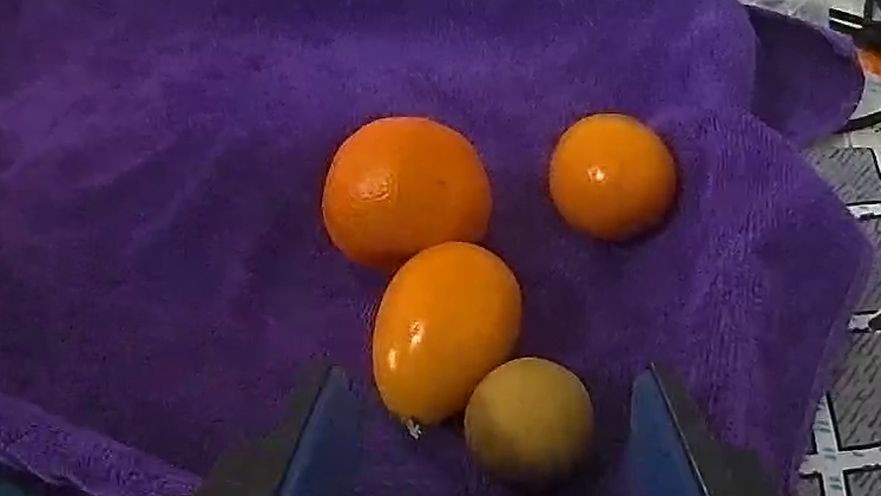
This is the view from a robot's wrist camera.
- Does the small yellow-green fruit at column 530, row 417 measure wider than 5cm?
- nope
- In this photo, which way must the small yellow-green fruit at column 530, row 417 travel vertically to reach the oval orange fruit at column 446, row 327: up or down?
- up
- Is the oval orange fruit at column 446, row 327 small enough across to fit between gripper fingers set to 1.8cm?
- nope
